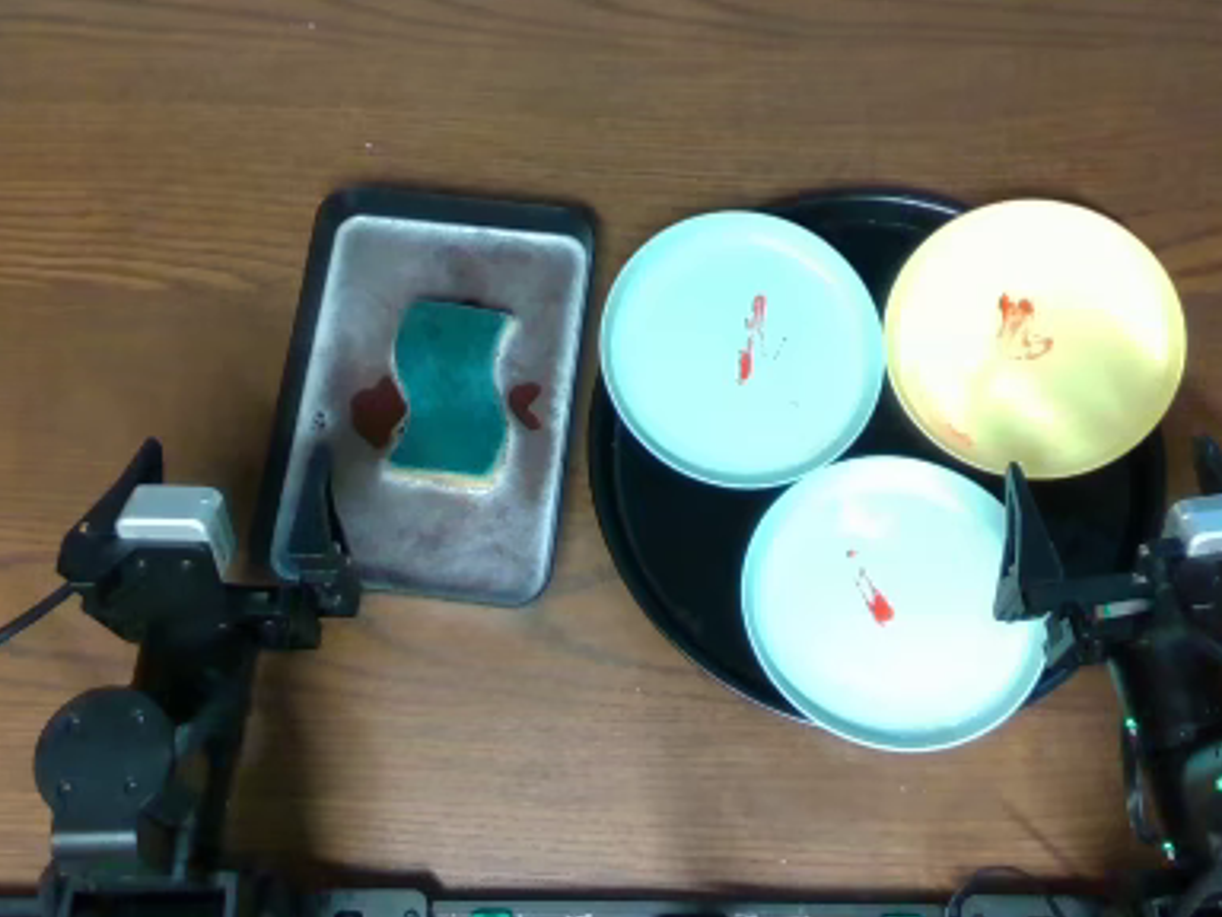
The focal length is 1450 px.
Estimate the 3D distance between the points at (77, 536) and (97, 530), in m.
0.009
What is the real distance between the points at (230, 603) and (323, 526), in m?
0.06
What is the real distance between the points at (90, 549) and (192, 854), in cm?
15.1
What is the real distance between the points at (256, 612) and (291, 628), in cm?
2.5
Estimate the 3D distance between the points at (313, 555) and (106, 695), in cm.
12.3
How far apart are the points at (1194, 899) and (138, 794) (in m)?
0.46
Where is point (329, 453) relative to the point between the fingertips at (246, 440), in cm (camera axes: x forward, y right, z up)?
-1.5, 4.6, -0.6
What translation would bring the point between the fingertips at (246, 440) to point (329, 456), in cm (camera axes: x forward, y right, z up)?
-1.6, 4.6, -0.7
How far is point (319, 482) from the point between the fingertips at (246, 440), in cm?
5.6
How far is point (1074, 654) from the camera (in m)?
0.72
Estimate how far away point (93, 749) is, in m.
0.59
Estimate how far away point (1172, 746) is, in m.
0.68
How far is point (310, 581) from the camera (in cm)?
70.9
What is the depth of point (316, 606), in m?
0.74
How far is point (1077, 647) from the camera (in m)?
0.71
